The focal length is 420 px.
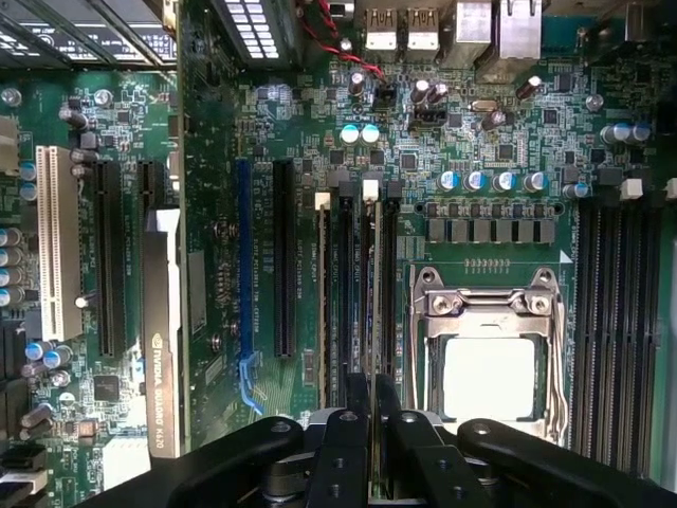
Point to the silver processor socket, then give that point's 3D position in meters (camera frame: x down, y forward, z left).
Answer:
(487, 375), at (0.054, 0.194, -0.070)

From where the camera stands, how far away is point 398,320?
7.77 inches

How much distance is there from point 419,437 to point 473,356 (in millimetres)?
105

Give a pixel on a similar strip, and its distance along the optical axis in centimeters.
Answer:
(323,297), 17.8 centimeters

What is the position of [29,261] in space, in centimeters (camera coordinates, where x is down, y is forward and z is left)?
(0.1, 19.3, 14.5)

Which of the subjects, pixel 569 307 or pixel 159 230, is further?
pixel 569 307

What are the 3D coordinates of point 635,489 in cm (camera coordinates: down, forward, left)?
(4.3, 7.6, -5.5)

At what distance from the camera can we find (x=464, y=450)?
99 millimetres

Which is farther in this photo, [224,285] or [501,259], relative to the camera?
[501,259]

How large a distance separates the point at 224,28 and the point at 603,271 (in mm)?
195

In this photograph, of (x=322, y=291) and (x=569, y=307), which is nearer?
(x=322, y=291)

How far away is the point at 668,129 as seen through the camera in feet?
0.642

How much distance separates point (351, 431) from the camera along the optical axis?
3.98 inches

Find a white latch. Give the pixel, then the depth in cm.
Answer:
(369, 191), 17.7 cm

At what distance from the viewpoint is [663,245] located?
0.198m

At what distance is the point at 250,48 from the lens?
0.168 m

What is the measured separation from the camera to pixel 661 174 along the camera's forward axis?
0.645 ft

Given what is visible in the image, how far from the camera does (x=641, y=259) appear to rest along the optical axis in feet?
0.648

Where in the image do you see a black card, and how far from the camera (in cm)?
(164, 329), 12.8 cm

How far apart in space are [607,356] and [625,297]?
0.029 metres

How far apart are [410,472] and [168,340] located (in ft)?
0.267
